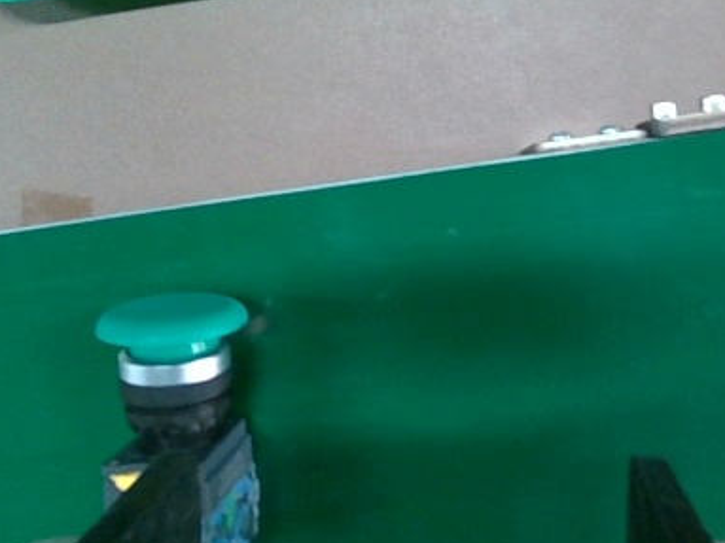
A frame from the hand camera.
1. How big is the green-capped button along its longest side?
approximately 4.1 cm
